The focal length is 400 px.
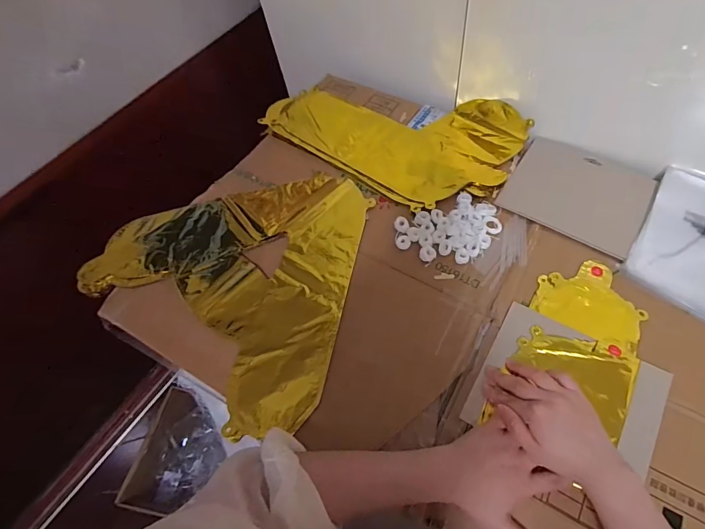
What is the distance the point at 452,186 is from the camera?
593 millimetres

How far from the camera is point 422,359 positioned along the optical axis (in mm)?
483

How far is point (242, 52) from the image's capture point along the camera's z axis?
3.566 ft

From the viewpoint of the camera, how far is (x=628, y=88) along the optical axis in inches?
21.81

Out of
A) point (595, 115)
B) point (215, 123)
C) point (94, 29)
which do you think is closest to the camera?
point (595, 115)

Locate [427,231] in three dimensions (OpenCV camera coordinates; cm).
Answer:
(10.9, -4.7, 56.0)

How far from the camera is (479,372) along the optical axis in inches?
18.37

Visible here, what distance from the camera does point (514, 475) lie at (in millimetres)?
395

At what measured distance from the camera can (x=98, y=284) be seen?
0.59m

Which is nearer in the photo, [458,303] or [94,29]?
[458,303]

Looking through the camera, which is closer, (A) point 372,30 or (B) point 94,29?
(A) point 372,30

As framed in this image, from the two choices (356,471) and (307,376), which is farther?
(307,376)

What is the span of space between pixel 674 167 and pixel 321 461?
0.64 meters

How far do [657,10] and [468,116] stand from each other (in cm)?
28.5

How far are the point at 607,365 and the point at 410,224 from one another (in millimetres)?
306

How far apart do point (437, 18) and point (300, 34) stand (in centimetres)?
33.5

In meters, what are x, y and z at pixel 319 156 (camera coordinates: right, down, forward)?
(-0.052, -0.179, 0.665)

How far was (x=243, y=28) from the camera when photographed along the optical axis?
106.3cm

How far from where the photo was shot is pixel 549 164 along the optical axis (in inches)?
23.72

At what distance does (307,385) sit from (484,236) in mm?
309

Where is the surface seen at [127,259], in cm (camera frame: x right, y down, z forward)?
(-32.3, -0.7, 60.3)

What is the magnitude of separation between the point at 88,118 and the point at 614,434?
103.7 cm

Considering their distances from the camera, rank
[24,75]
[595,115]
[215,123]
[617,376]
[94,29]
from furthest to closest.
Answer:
1. [215,123]
2. [94,29]
3. [24,75]
4. [595,115]
5. [617,376]
